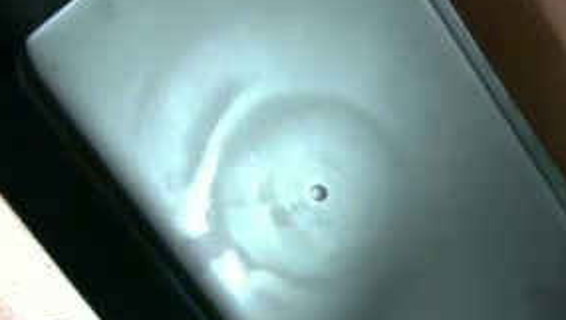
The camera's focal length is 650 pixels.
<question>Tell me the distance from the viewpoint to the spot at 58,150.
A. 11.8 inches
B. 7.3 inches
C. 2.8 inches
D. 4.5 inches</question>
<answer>A.</answer>
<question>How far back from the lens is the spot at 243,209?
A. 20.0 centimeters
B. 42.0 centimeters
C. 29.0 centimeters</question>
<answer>C.</answer>
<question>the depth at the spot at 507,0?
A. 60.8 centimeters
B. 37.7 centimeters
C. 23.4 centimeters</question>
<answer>C.</answer>
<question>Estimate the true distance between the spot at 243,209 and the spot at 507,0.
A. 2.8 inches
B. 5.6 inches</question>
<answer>B.</answer>
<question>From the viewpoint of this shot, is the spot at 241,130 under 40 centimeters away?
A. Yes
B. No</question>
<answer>A.</answer>
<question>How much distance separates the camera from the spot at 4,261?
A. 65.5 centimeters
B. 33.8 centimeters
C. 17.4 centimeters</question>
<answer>B.</answer>
